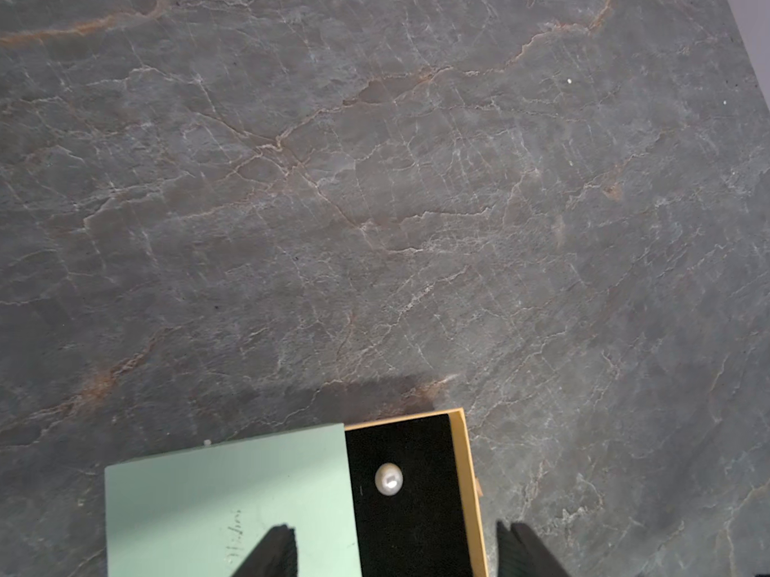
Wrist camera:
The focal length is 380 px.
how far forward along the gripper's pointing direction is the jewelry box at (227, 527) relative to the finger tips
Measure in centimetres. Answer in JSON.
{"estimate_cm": 3.9}
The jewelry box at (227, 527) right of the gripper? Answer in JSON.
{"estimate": false}
